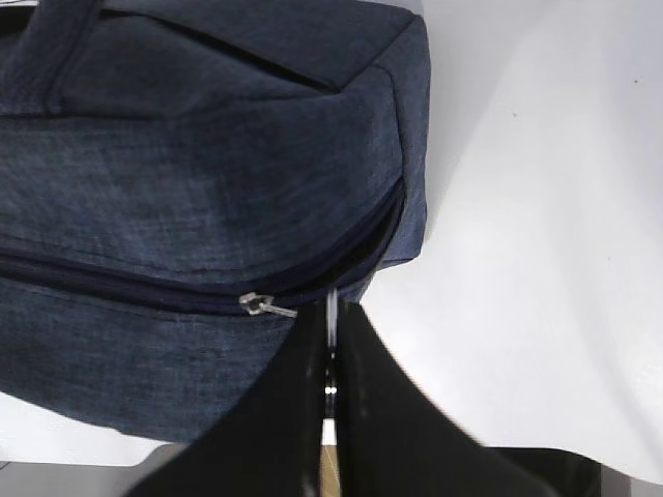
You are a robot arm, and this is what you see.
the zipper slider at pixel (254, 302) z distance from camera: 5.9 in
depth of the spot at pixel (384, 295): 13.5 in
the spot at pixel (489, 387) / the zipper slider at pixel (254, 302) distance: 9.4 in
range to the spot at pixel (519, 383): 12.9 in
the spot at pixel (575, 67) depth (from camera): 10.1 in
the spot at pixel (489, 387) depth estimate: 13.3 in
